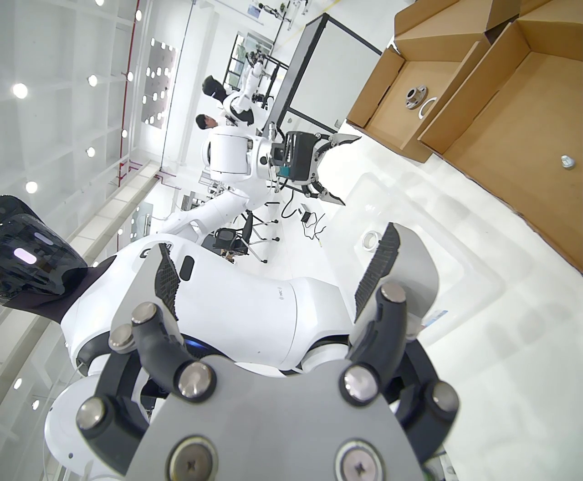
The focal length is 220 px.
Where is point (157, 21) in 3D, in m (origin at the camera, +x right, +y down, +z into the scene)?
(-2.558, -4.536, 4.335)

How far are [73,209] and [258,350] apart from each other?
605.7cm

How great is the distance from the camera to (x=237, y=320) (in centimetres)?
45.3

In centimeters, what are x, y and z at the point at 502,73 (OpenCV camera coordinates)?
(36.2, -25.9, 30.6)

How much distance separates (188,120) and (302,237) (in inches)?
186.04

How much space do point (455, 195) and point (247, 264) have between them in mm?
4197

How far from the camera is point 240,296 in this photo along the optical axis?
1.591 ft

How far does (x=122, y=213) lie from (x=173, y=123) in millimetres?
2596

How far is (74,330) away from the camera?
37.6cm

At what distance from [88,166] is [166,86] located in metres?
2.546

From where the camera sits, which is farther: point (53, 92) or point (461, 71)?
point (53, 92)

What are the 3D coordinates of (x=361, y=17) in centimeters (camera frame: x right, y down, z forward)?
(96.5, -249.4, 232.9)

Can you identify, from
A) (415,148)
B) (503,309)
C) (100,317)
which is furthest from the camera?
(415,148)

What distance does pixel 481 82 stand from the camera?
31.6 centimetres

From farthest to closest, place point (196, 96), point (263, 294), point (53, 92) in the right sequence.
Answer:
1. point (196, 96)
2. point (53, 92)
3. point (263, 294)

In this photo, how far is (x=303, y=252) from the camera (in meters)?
2.749

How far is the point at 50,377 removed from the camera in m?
3.768

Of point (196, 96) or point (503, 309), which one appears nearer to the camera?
point (503, 309)

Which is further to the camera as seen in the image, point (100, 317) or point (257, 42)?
point (257, 42)

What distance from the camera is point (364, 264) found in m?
0.515

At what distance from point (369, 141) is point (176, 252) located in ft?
1.961

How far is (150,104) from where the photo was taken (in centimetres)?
530.5

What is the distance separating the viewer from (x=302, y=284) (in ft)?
1.893
